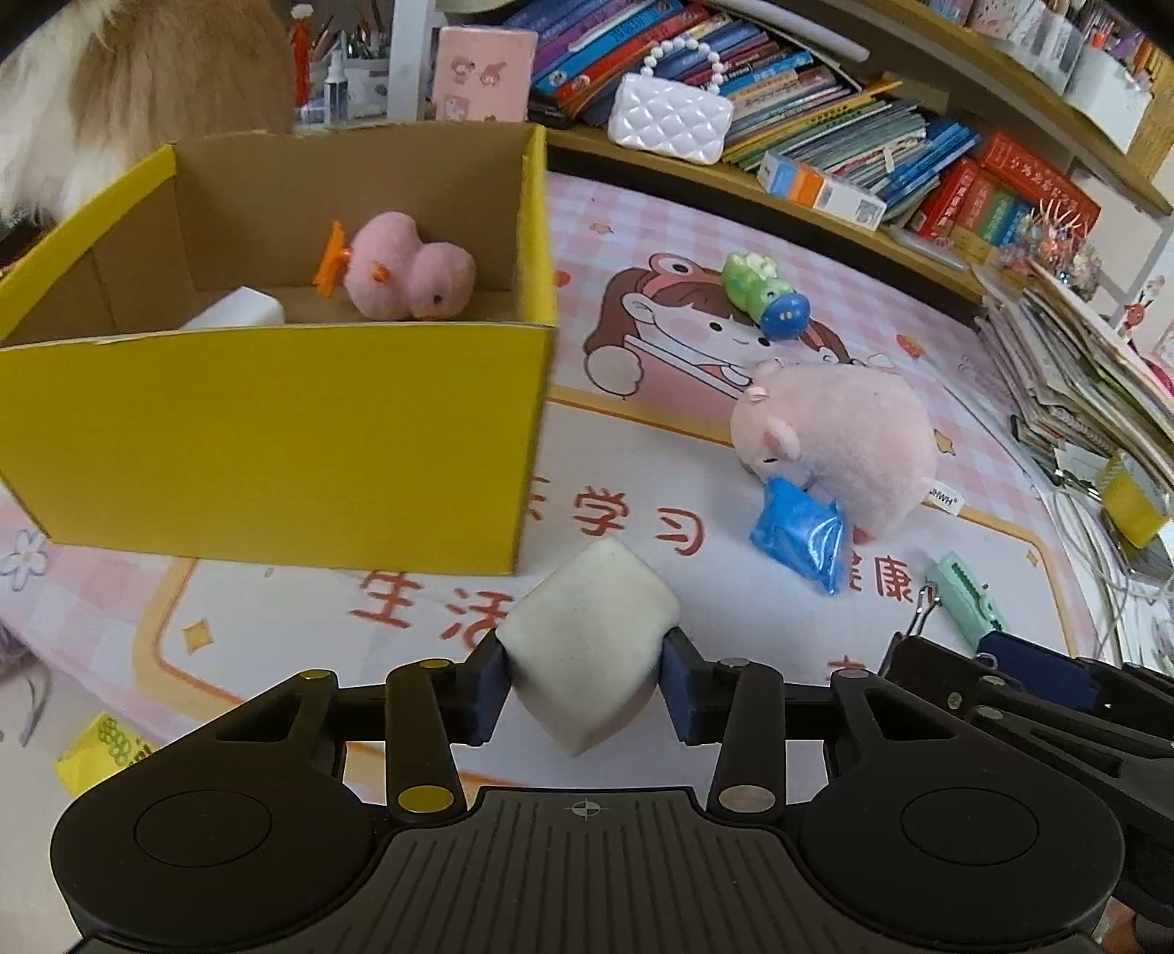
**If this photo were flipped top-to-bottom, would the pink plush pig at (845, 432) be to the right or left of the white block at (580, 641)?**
Right

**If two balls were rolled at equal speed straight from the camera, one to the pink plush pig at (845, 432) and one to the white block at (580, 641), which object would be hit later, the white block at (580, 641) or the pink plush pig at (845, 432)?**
The pink plush pig

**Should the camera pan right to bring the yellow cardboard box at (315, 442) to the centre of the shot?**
No

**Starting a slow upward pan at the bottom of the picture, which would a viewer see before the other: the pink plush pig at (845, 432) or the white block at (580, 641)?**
The white block

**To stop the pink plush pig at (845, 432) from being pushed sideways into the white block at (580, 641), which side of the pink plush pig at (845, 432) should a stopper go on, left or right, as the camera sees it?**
Left

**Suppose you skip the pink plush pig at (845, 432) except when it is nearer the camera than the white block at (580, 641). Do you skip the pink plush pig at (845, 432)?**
Yes

